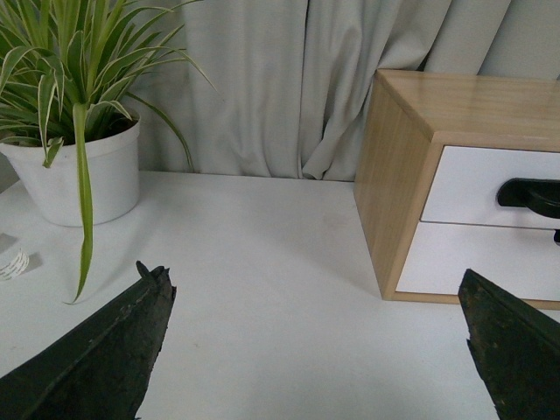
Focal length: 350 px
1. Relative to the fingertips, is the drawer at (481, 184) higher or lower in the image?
In the image, the drawer at (481, 184) appears higher than the fingertips.
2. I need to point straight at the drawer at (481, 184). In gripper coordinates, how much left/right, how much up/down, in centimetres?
The gripper should go 17.3 cm to the right and 6.6 cm down.
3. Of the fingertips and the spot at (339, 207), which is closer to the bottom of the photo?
The fingertips are nearer the bottom of the photo than the spot at (339, 207).
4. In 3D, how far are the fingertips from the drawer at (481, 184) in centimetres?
The fingertips are 27.7 cm from the drawer.
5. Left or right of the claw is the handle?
Right, that's it.
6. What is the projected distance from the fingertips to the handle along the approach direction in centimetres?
Roughly 19.1 cm.
